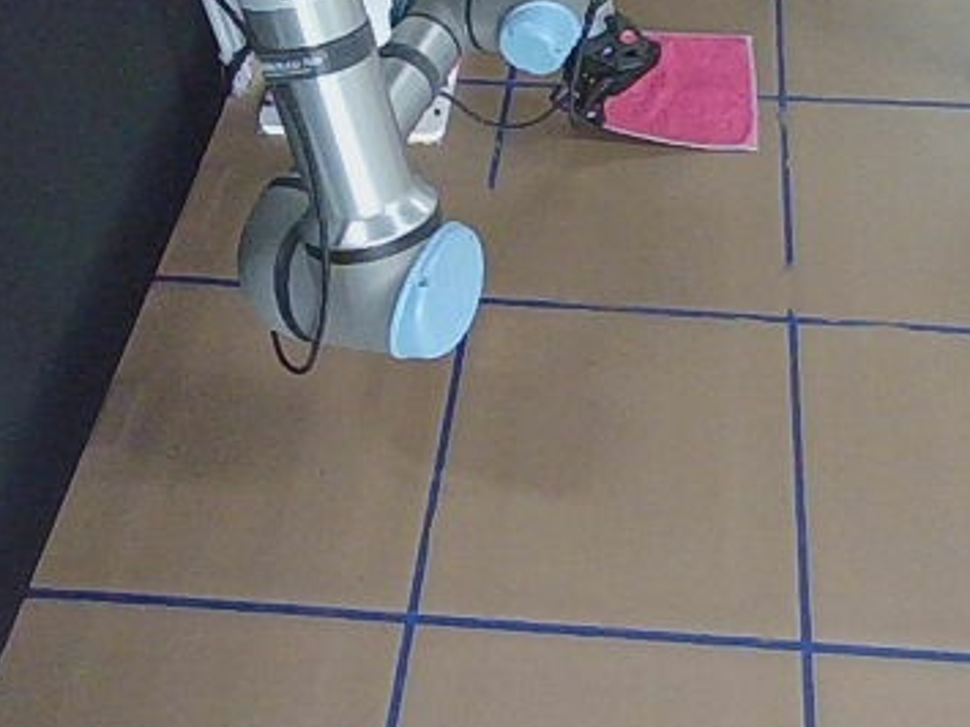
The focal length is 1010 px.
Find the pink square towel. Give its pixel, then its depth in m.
(703, 88), 1.463 m
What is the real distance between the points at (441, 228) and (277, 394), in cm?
45.0
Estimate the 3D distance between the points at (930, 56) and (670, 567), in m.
0.91
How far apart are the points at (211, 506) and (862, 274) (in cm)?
81.7
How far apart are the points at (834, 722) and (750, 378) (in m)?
0.39
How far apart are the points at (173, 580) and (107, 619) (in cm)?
6.9
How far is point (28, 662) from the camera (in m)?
0.99
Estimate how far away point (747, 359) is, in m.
1.20
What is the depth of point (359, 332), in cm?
84.3
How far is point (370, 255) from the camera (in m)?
0.79
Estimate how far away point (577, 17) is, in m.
1.08
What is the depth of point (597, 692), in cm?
97.8
